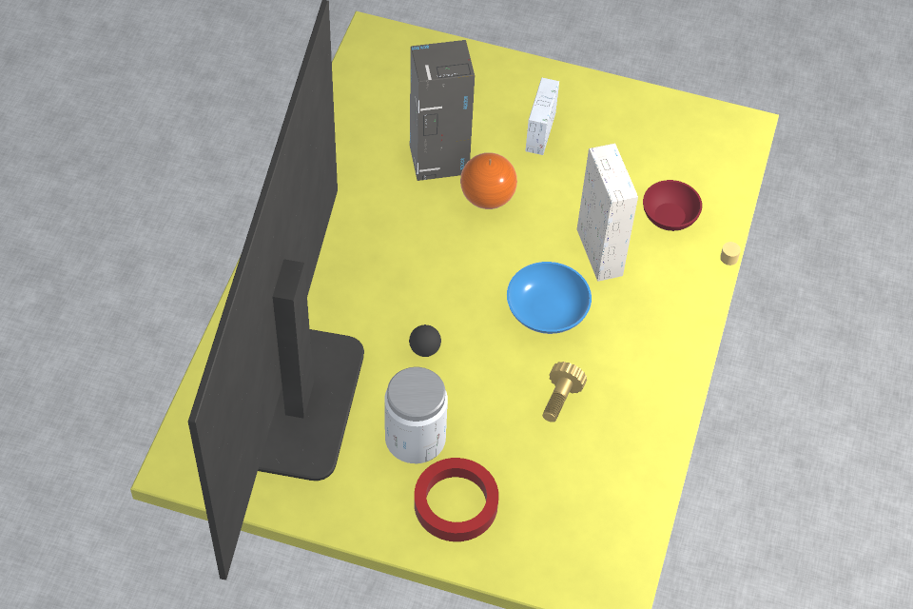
> Can you estimate how far the box seen at <607, 211> is from the bolt seen at <564, 385>?
Approximately 0.23 m.
> Let me know the depth of the spot at <551, 420>.
Approximately 2.16 m.
> distance from the spot at <656, 576> to the bowl seen at <549, 297>?
Approximately 0.43 m.
> Distance of the bolt seen at <564, 385> from camera < 1.2 m?
No.
> The spot at <319, 60> and the spot at <425, 380>: distance?
Approximately 0.41 m.
> Now find how far the spot at <551, 420> is from the spot at <545, 138>.
Approximately 0.46 m.
> how far the spot at <628, 237> from the spot at <262, 383>
Approximately 0.56 m.
> Give me the depth of the bowl seen at <549, 297>.
Approximately 2.29 m.
